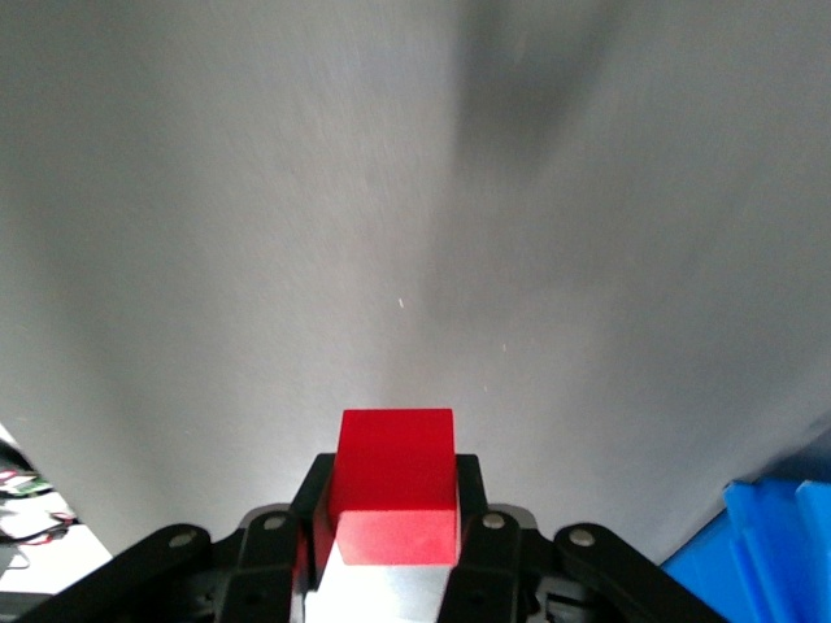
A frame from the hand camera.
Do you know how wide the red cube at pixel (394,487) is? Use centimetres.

3.5 cm.

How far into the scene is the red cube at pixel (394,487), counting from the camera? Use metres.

0.137 m.

